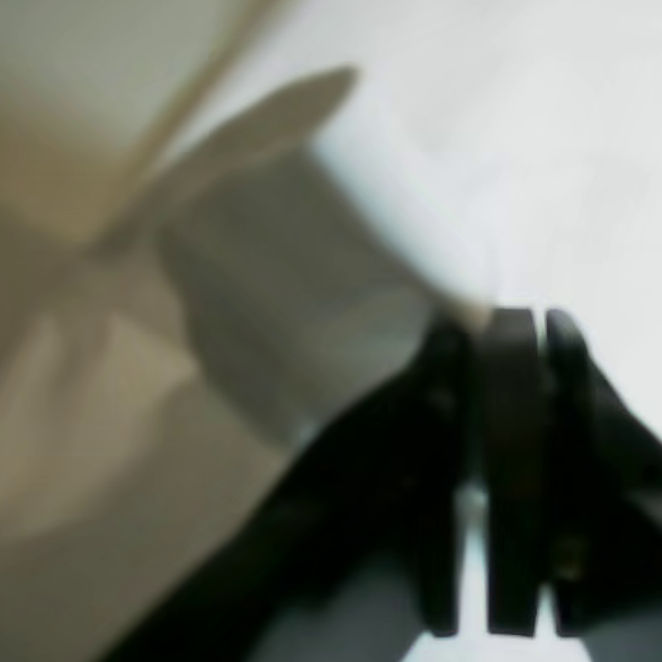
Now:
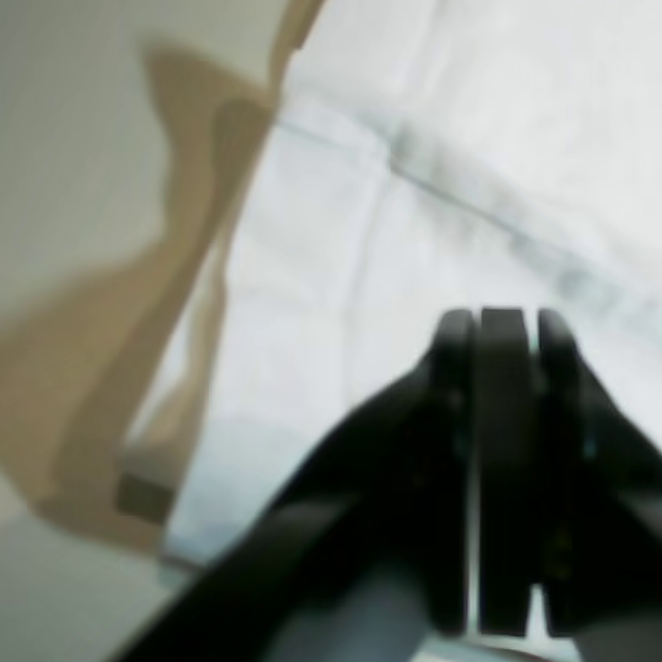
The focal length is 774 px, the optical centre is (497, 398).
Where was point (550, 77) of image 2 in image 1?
[552, 125]
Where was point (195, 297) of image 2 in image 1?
[19, 351]
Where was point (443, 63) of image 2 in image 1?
[428, 82]
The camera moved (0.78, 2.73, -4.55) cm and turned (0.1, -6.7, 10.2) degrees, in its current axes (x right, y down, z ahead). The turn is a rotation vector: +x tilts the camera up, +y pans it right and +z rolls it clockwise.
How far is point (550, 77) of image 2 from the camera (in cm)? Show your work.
Same point in image 1: (552, 125)
Lens distortion: small
Without the rotation = (552, 125) rotated by (-0.1, 6.7, -10.2) degrees = (594, 110)
Disparity in x = 594 − 550 = 44 px
Pixels from centre = 594 − 497 = 97 px
Depth = (focal length × move right − pixels from centre × move ahead) ÷ disparity = (774 × 0.78 − 97 × (-4.55)) ÷ 44 = (603.72 − (-441.35)) ÷ 44 = 1045.07 ÷ 44 = 23.8 cm
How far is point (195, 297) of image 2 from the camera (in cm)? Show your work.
Same point in image 1: (19, 351)
Lens distortion: small
Without the rotation = (19, 351) rotated by (-0.1, 6.7, -10.2) degrees = (135, 428)
Disparity in y = 428 − 297 = 131 px
Pixels from centre = 428 − 398 = 30 px
Depth = (focal length × move down − pixels from centre × move ahead) ÷ disparity = (774 × 2.73 − 30 × (-4.55)) ÷ 131 = (2113.02 − (-136.5)) ÷ 131 = 2249.52 ÷ 131 = 17.2 cm
